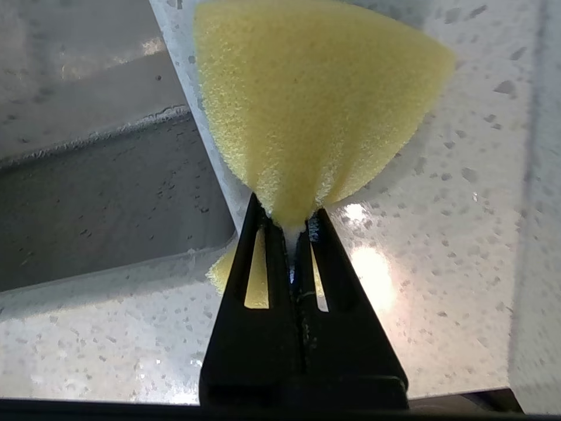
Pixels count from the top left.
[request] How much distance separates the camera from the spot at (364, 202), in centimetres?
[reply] 13.4 cm.
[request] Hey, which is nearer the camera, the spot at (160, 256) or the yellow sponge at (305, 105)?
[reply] The yellow sponge at (305, 105).
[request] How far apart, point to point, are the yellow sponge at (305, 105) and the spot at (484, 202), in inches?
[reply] 3.1 in.
